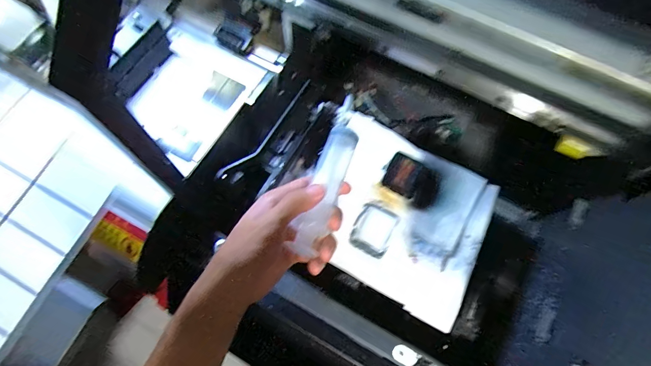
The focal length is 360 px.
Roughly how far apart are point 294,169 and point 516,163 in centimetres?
31.9

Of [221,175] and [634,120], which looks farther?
[221,175]

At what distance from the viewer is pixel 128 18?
1.247 feet

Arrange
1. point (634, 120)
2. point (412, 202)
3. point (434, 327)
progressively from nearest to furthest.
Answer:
point (634, 120), point (434, 327), point (412, 202)

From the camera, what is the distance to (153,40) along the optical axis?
1.370 ft

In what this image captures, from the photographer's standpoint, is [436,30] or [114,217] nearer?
[436,30]

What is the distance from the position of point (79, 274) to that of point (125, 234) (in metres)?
0.056

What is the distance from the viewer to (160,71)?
43.9 centimetres

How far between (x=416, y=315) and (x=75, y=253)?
0.349 m

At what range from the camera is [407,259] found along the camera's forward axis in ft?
1.278

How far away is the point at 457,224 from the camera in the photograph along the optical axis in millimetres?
405

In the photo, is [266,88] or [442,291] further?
[266,88]

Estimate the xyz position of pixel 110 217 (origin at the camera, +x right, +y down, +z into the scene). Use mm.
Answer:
(-223, 36, 373)

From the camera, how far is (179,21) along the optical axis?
451 millimetres

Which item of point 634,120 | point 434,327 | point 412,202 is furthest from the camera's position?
point 412,202

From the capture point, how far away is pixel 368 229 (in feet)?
1.242

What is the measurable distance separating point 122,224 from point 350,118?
0.274m

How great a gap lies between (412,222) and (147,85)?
34.6 centimetres

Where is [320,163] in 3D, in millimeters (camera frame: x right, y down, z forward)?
(-5, -19, 355)

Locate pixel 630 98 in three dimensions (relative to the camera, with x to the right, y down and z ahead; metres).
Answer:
(0.246, -0.068, 0.290)

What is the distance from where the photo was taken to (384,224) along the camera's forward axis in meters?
0.383

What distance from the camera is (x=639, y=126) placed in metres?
0.298

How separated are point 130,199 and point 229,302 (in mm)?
178
